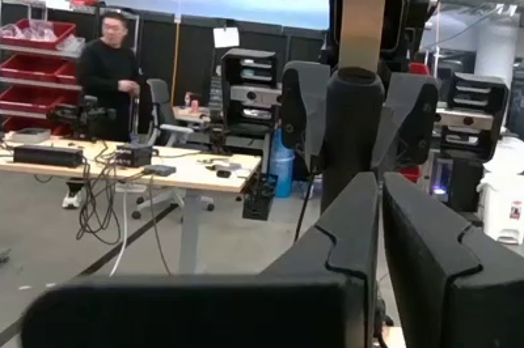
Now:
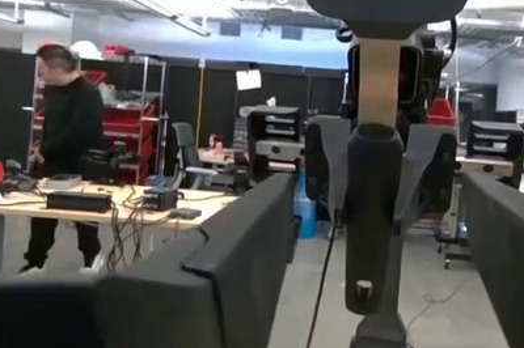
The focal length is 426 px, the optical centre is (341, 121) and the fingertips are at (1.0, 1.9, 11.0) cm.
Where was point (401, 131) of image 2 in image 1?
[382, 77]
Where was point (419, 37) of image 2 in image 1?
out of view
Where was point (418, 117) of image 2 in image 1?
[400, 66]
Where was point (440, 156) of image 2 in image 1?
[421, 106]
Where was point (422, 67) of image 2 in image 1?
[406, 14]
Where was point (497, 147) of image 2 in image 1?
[477, 100]
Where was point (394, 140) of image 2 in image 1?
[376, 85]
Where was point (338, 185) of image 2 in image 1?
[315, 131]
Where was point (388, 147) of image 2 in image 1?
[369, 91]
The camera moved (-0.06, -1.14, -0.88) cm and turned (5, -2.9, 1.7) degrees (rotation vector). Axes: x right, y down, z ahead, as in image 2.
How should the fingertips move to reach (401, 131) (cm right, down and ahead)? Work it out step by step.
Same point in image 1: (382, 77)
Lens distortion: small
With the camera's turn undone = (382, 77) rotated by (-5, 2.9, -1.7) degrees = (403, 113)
Disparity in y = 113 - 131 = -18 px
Pixels from centre = 113 - 121 = -8 px
Depth = (focal length * move down - pixels from centre * move ahead) / disparity = (426 * (-1.14) - (-8) * (-0.88)) / (-18) = (-485.64 - 7.04) / (-18) = -492.68 / (-18) = 27.4 cm
Right of the camera = (x - centre x) * depth / focal length = (401 - 341) * 27.4 / 426 = 3.9 cm
Down from the camera = (y - centre y) * depth / focal length = (131 - 121) * 27.4 / 426 = 0.6 cm
Offset = (right, down, depth) - fingertips = (3.9, 0.6, 27.4) - (1.0, 1.9, 11.0) = (2.9, -1.3, 16.4) cm
Between the fingers? no
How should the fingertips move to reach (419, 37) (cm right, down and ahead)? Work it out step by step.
Same point in image 1: out of view, so can't triangulate
Depth ~ 27.5 cm
Right of the camera = (x - centre x) * depth / focal length = (419 - 341) * 27.5 / 426 = 5.0 cm
Down from the camera = (y - centre y) * depth / focal length = (37 - 121) * 27.5 / 426 = -5.4 cm
Offset = (right, down, depth) - fingertips = (5.0, -5.4, 27.5) - (1.0, 1.9, 11.0) = (4.0, -7.3, 16.5) cm
Between the fingers? no
